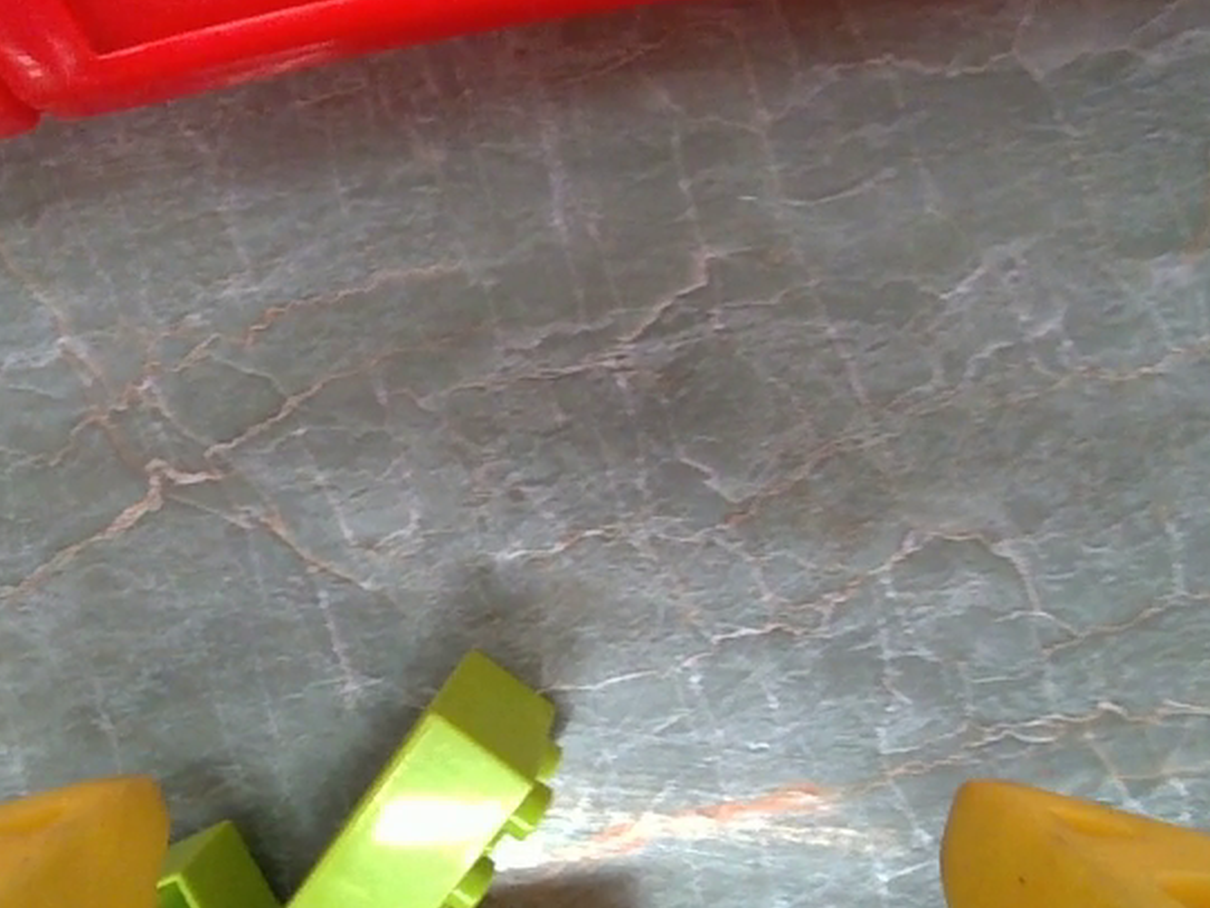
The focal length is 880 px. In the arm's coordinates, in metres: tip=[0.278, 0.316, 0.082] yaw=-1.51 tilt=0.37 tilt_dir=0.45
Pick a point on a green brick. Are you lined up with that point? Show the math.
Green brick: pixel (401, 859)
Where the gripper would land: (609, 649)
Offset right in the picture ≈ -0.029 m
Offset up in the picture ≈ -0.024 m
Picture right, in the arm's axes = (cos(yaw), sin(yaw)) = (cos(-1.51), sin(-1.51)) = (0.061, -0.998)
Picture up, in the arm's axes = (-sin(yaw), cos(yaw)) = (0.998, 0.061)
Move = offset right × picture right + offset up × picture up = -0.029 × (0.061, -0.998) + (-0.024) × (0.998, 0.061) = (-0.026, 0.027) m
Goal = tip + move = (0.278, 0.316) + (-0.026, 0.027) = (0.252, 0.343) m
Distance to move = √((-0.026)² + 0.027²) = 0.037 m
Lined up (within 0.02 m)? 0.037 ≥ 0.02, so no
